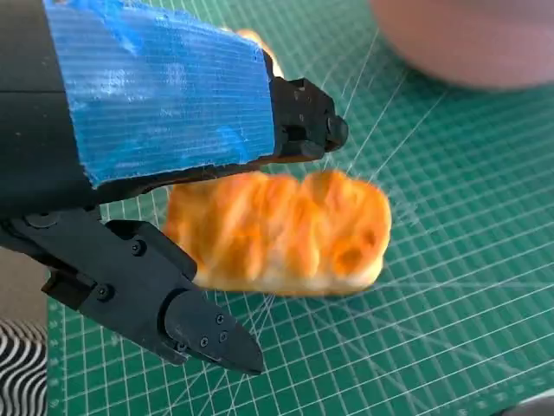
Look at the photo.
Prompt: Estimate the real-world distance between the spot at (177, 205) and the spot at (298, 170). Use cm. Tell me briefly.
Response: Around 8.9cm, point to point.

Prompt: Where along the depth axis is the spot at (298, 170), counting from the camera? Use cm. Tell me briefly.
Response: Roughly 21.7cm from the viewpoint.

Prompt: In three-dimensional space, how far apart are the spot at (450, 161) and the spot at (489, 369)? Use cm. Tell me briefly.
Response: The distance is about 11.9cm.

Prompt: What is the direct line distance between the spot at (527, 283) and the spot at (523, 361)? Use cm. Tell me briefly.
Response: Approximately 3.9cm.

